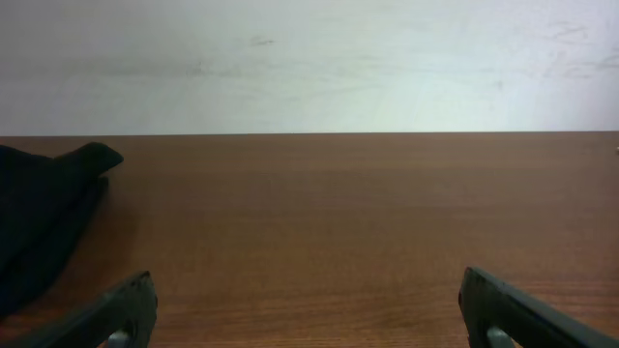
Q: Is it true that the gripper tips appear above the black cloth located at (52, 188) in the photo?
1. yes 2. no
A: 2. no
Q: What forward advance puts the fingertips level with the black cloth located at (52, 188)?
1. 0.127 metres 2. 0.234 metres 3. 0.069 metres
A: 2. 0.234 metres
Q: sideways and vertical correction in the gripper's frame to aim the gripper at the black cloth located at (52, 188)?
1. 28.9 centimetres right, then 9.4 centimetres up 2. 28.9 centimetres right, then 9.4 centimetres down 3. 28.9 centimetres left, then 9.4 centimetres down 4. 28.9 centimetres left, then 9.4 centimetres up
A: 3. 28.9 centimetres left, then 9.4 centimetres down
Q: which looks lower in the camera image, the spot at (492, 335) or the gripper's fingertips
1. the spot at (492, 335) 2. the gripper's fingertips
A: 1. the spot at (492, 335)
